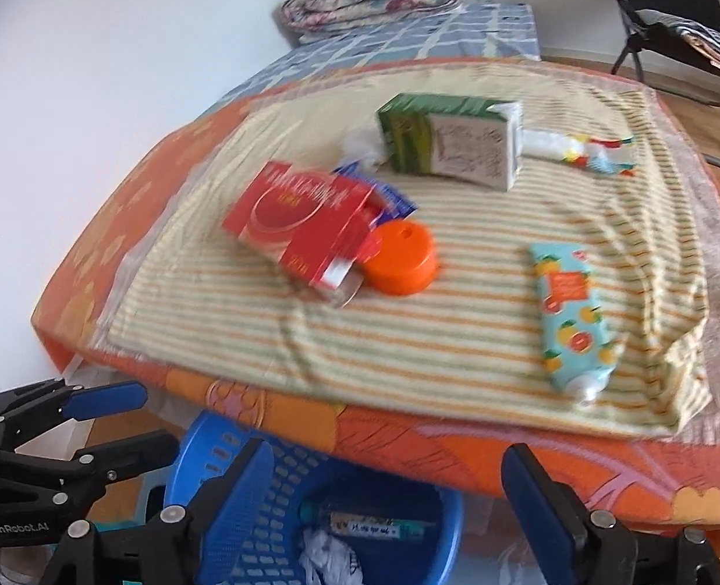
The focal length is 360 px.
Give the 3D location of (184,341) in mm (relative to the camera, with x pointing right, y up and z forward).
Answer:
(-147, -36, 271)

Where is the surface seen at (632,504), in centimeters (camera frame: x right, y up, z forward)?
(13.9, -10.2, 11.8)

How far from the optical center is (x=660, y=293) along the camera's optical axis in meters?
0.167

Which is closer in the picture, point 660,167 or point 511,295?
point 511,295

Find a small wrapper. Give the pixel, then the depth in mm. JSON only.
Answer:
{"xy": [583, 148], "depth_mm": 256}

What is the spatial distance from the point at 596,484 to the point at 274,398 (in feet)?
0.640

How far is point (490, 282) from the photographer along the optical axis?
0.695 feet

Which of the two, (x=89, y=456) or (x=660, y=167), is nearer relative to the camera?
(x=89, y=456)

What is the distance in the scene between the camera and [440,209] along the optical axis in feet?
0.861

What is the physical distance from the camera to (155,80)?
83.1 cm

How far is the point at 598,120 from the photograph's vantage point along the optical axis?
0.290m

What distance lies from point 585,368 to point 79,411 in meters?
0.292

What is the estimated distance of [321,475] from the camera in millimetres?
428

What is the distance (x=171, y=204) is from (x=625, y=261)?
530 mm

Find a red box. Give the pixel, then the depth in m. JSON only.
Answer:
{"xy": [298, 220], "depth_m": 0.249}

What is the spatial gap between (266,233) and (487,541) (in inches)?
16.46

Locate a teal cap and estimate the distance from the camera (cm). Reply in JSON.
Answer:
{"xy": [307, 511], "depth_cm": 40.5}

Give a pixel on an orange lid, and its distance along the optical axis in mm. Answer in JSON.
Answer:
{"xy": [400, 258], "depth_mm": 214}

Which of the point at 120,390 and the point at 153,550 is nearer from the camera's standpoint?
the point at 153,550

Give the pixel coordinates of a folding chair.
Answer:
[699,17]

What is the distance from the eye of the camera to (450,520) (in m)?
0.182

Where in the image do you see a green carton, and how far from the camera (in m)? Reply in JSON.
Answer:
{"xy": [450, 138], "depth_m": 0.252}

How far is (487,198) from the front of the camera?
25.7cm
